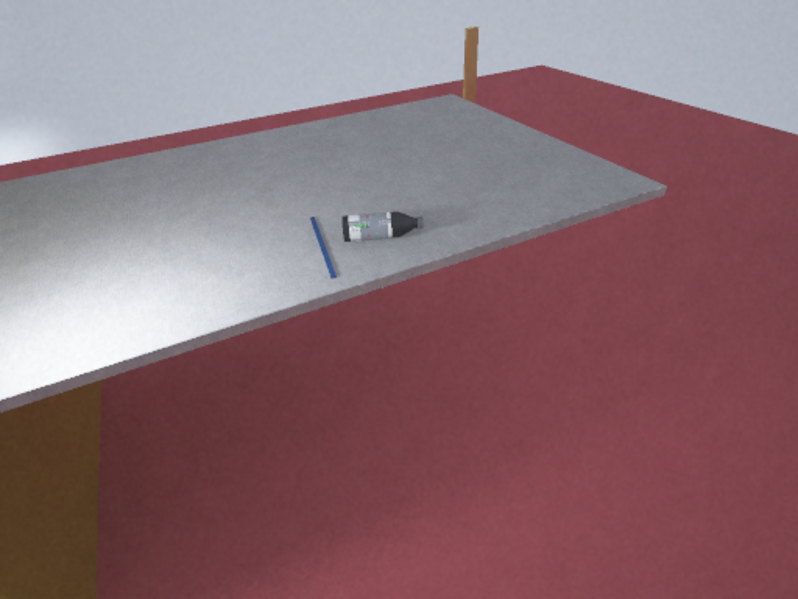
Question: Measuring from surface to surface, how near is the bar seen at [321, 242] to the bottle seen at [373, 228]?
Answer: approximately 2 inches

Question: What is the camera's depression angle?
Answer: approximately 38°

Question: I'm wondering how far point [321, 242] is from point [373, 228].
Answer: approximately 5 inches

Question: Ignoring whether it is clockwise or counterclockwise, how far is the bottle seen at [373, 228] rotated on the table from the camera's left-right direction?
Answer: approximately 5°

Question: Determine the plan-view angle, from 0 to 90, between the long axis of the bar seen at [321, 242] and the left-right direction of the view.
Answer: approximately 72°

